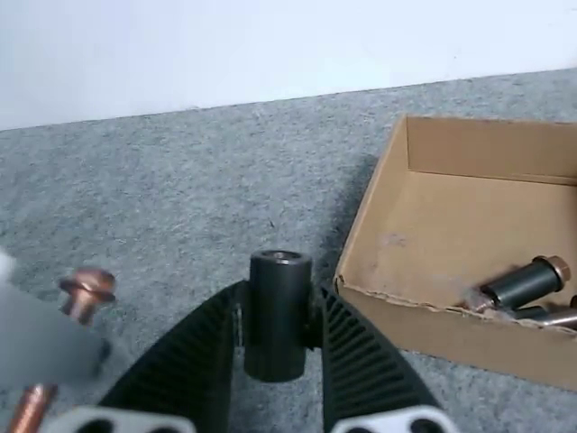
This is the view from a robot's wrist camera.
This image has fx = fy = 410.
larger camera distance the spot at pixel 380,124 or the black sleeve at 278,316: The spot at pixel 380,124.
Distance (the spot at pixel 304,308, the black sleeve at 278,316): 0.01 meters.
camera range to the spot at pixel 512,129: 0.27 meters.
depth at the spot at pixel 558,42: 0.40 meters.
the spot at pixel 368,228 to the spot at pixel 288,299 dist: 0.12 meters.
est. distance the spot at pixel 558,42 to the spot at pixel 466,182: 0.22 meters.
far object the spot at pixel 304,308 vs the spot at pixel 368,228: The spot at pixel 368,228.
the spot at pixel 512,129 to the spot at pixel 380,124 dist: 0.13 meters.
